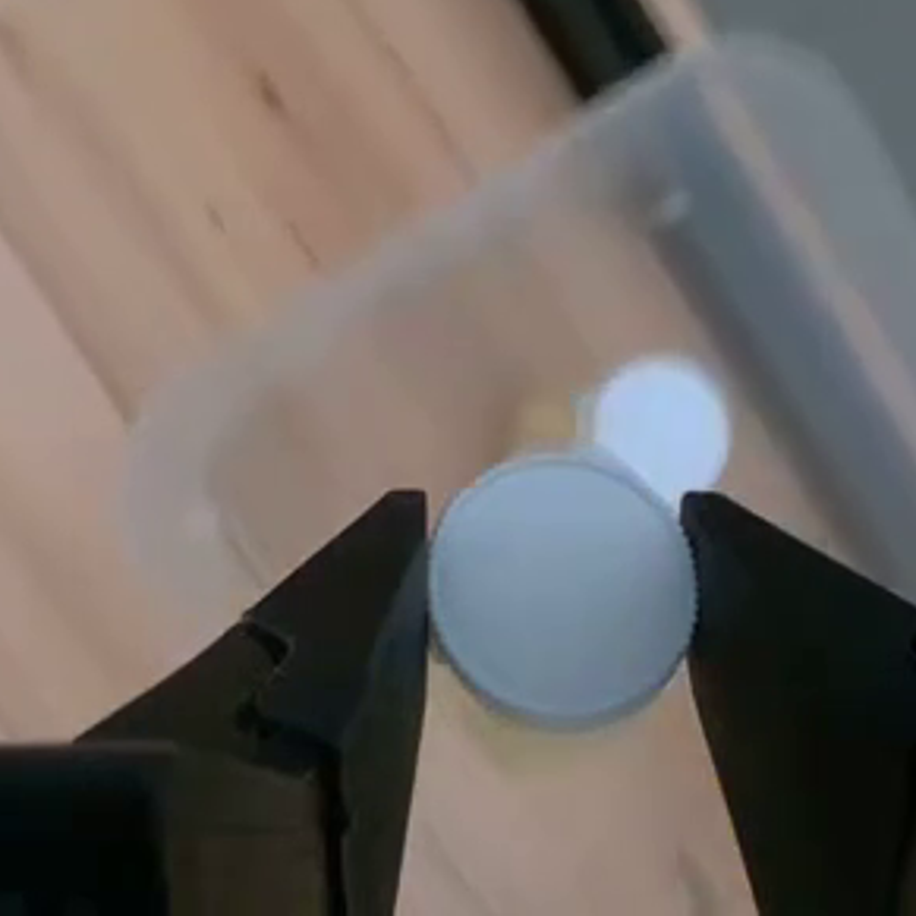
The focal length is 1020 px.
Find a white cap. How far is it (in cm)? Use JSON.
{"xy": [561, 590], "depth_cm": 9.8}
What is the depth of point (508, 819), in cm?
24.6
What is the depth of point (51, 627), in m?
0.23
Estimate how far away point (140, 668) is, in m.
0.23
